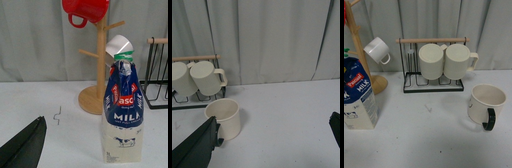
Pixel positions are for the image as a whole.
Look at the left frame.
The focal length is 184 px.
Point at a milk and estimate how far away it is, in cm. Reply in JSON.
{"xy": [123, 118], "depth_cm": 27.8}
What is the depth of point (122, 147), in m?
0.33
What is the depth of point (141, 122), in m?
0.30
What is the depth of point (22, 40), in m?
0.51
